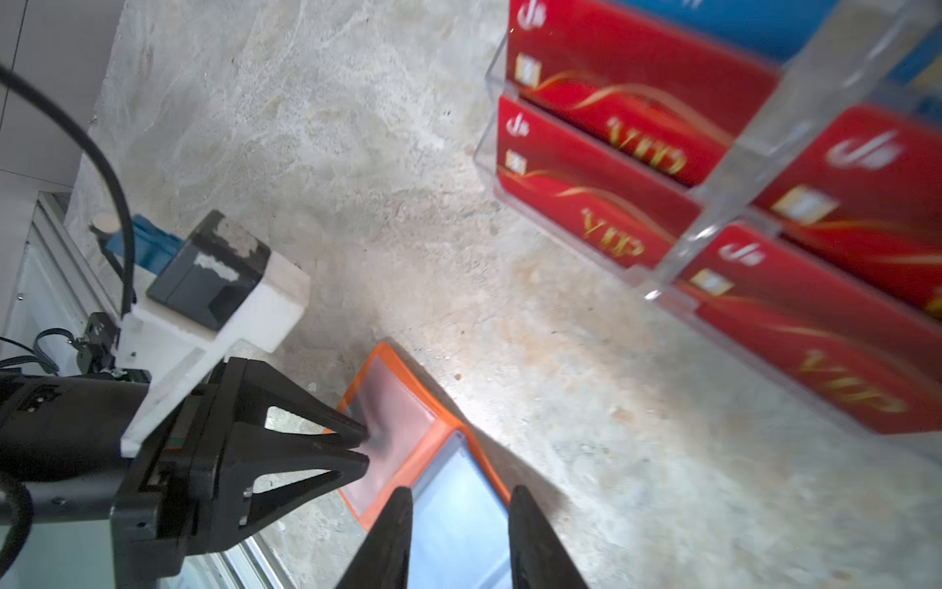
Prompt: If a flash went off at the camera, which object would its light reach first, the red credit card near column 587, row 187 or the blue credit card near column 770, row 27?
(A) the red credit card
(B) the blue credit card
Response: B

Prompt: Would the red credit card near column 587, row 187 lead if the red credit card near column 587, row 187 and the blue credit card near column 770, row 27 got reeled in toward the camera together?
(A) yes
(B) no
Response: B

Prompt: Reading the scene right to left like a line of text, which comes first, the blue credit card near column 770, row 27 or the red credit card near column 587, row 187?
(A) the blue credit card
(B) the red credit card
Response: A

Prompt: Going from the top of the image toward the bottom, which do you get to later: the blue credit card near column 770, row 27 or the red credit card near column 587, row 187?
(A) the red credit card
(B) the blue credit card
Response: A

